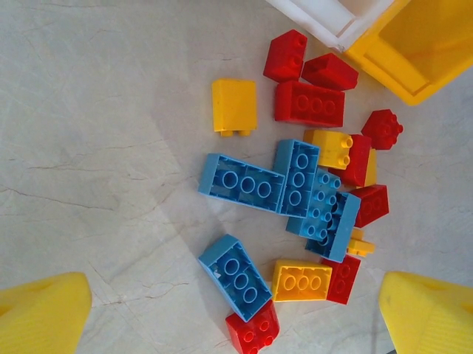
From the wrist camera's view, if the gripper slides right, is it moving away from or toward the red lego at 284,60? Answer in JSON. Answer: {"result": "toward"}
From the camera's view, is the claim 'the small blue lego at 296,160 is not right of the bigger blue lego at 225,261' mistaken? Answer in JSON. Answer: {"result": "yes"}
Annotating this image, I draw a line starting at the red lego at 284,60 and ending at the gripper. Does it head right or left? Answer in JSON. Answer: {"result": "left"}
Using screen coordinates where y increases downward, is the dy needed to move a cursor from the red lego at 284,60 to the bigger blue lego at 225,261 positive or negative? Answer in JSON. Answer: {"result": "positive"}
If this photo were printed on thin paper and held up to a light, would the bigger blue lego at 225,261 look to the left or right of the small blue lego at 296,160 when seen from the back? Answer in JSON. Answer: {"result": "right"}
